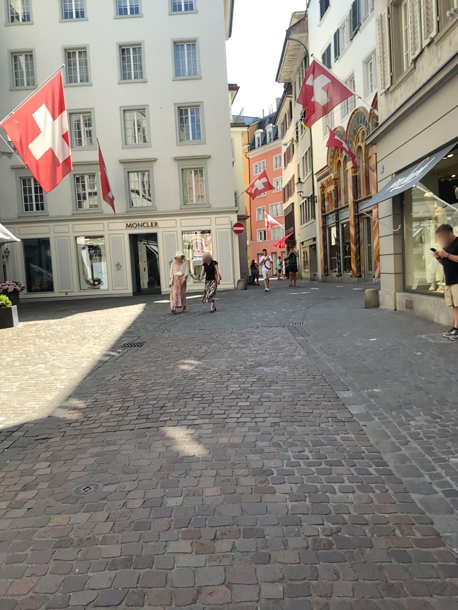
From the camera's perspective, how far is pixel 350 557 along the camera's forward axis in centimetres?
221

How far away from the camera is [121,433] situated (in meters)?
3.92

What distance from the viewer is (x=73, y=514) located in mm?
2691

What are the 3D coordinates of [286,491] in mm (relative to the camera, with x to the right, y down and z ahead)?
(313, 1046, 2834)

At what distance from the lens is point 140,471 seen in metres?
3.18

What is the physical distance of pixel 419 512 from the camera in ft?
8.50

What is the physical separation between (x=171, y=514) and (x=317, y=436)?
145 centimetres

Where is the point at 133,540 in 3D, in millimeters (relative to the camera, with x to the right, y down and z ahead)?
(-452, 1117, 2391)

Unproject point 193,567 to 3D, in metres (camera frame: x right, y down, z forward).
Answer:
(-0.16, 1.12, 2.16)

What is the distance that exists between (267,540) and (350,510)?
526mm

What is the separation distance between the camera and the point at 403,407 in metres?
4.28

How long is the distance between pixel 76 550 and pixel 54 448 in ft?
4.90

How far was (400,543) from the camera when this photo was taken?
91.3 inches

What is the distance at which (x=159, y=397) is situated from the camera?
486 centimetres

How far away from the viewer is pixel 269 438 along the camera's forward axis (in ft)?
12.1
